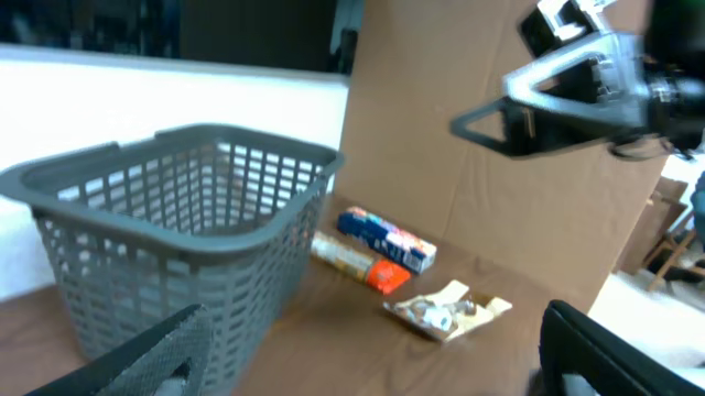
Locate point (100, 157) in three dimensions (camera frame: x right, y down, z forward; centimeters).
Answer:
(-34.2, -5.4, 47.7)

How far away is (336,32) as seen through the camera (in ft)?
3.395

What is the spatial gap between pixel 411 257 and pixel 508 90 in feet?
2.131

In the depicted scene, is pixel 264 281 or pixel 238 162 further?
pixel 238 162

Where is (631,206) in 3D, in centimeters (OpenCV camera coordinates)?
(61.2, 1.8, 78.3)

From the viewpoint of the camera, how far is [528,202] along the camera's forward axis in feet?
2.962

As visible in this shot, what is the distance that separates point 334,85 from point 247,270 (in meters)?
0.799

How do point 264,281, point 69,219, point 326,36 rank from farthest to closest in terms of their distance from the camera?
point 326,36 → point 264,281 → point 69,219

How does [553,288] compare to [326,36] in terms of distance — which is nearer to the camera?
[553,288]

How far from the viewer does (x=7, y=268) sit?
1.814ft

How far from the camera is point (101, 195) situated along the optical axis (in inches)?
19.19

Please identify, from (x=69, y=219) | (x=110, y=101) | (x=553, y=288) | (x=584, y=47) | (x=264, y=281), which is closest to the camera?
(x=584, y=47)

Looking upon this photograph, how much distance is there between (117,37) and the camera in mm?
733

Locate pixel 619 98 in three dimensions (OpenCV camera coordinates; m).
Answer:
(0.183, -0.069, 0.244)

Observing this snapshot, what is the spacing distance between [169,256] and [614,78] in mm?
395

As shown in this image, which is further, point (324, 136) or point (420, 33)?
point (324, 136)

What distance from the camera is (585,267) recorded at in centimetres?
86.4

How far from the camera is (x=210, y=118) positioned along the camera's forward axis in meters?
0.757

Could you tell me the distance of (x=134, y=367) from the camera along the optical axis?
0.214 feet

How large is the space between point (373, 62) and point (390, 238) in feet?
1.731

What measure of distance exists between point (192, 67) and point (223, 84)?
2.82 inches

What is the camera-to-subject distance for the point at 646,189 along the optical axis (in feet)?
2.500

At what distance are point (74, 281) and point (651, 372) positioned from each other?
513 mm
